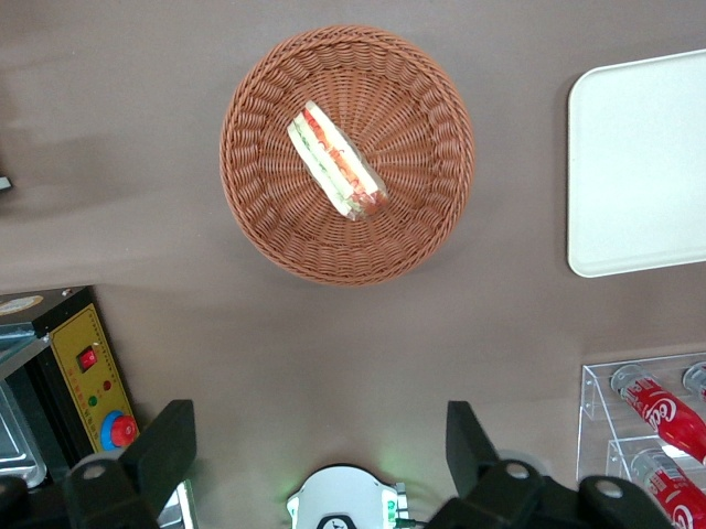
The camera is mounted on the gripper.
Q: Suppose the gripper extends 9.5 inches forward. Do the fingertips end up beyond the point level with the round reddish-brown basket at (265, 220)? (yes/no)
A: no
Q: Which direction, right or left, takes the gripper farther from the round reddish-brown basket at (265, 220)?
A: right
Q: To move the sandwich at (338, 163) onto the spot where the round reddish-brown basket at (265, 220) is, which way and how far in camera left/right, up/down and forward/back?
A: left by 3.8 inches, down by 2.0 inches, forward by 3.5 inches
